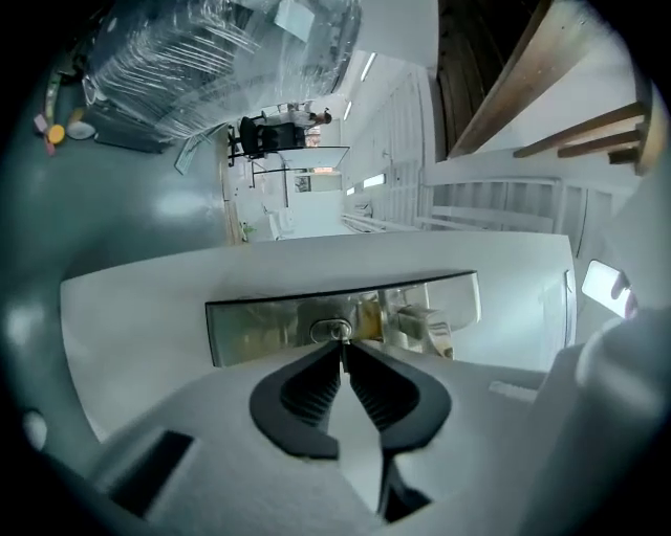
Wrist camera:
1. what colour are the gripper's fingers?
black
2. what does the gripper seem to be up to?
working at a round fitting on a metal plate
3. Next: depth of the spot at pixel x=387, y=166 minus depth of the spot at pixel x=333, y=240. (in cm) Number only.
236.5
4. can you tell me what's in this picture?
a fisheye view, turned on its side, of a gripper with black fingers up against a pale panel with a shiny metal plate, in a bright room with a big plastic-wrapped bundle and some wooden beams.
